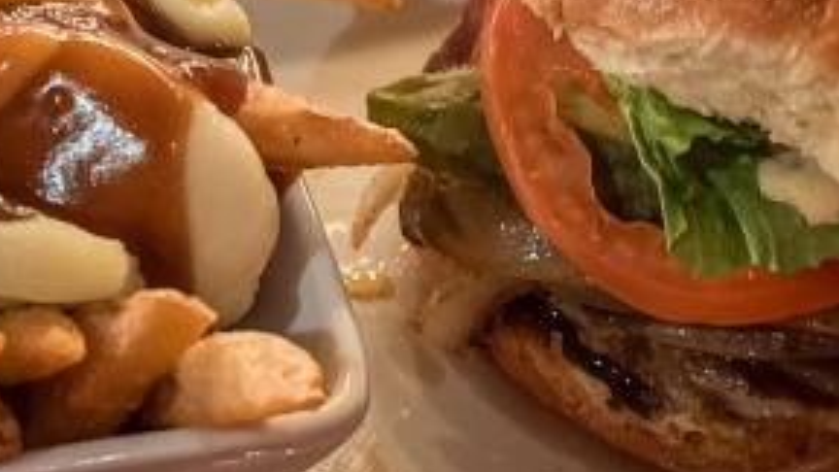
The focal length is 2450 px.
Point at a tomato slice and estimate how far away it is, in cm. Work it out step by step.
Position in the image: (598, 228)
Edges: (476, 65), (770, 321)
Span in pixels = sqrt((770 - 476)^2 + (321 - 65)^2) = 390 px
Actual span ≈ 5.4 cm
Distance from the camera = focal length * actual span / span in pixels = 2450 * 5.4 / 390 = 33.9 cm
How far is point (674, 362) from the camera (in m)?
0.338
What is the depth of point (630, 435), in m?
0.336
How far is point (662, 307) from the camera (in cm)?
33.3
